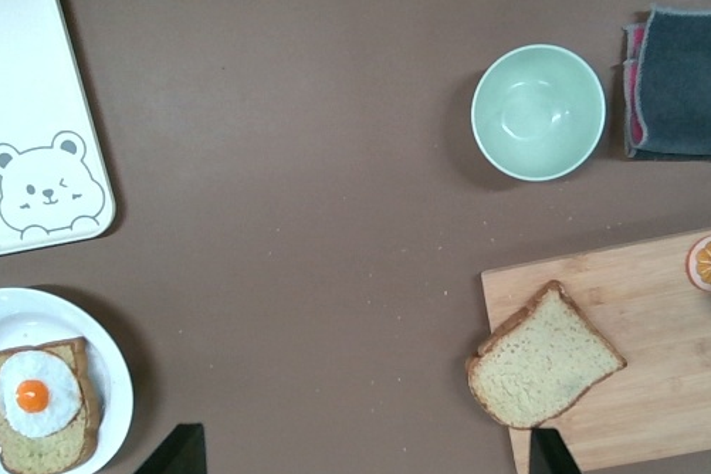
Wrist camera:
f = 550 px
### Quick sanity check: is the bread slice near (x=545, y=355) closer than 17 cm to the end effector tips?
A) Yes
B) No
B) No

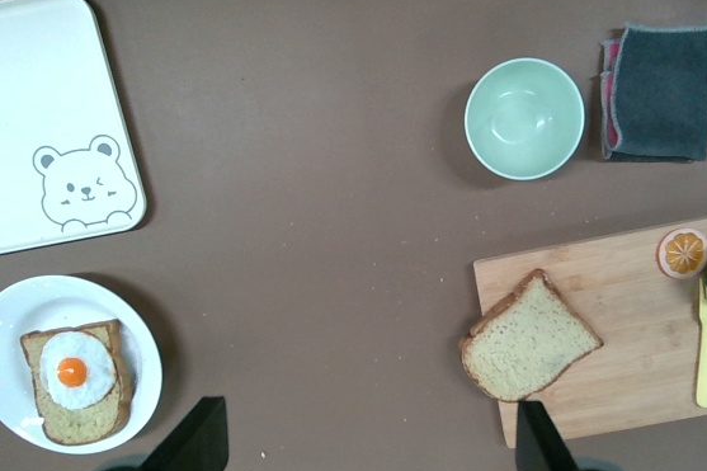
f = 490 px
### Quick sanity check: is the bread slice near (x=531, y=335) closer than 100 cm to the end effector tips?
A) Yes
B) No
A) Yes

